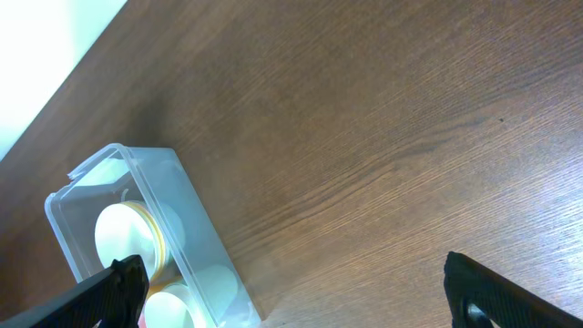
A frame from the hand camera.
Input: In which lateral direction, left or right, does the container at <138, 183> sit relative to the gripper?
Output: left
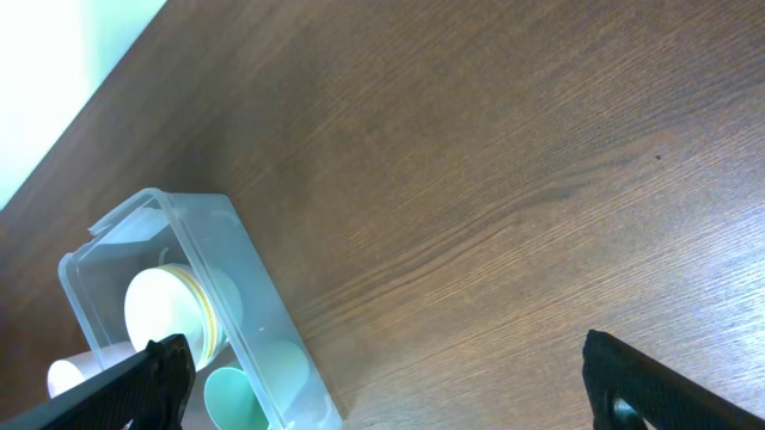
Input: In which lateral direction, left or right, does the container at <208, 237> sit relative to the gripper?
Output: left
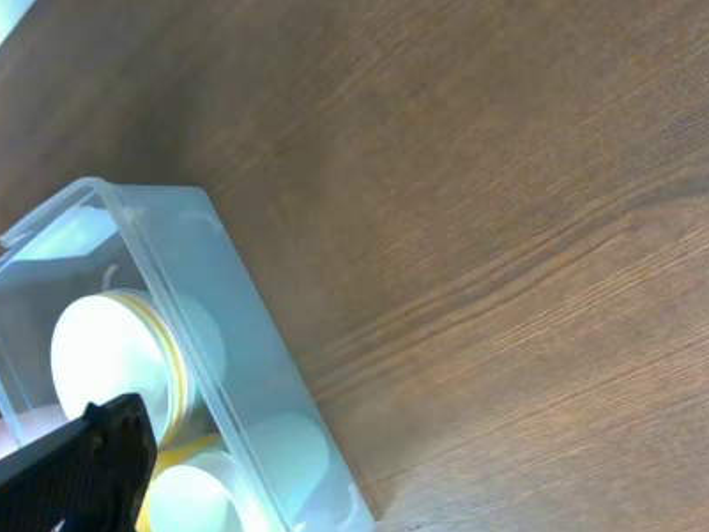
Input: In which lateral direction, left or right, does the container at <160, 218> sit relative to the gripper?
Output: left
